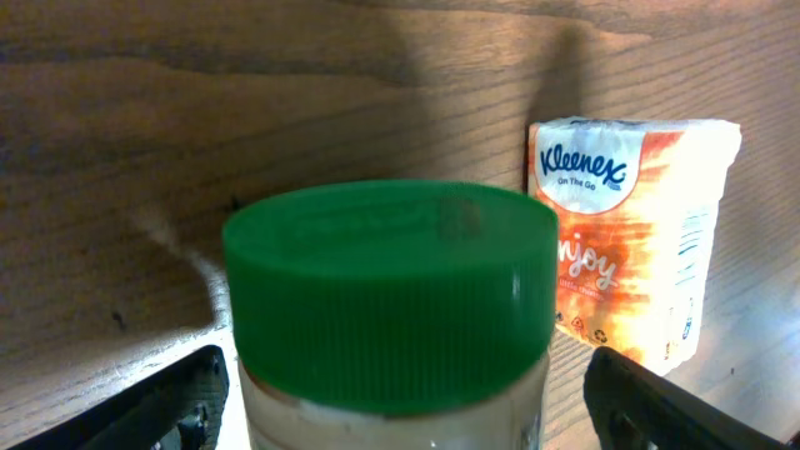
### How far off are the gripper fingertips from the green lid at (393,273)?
4.8 centimeters.

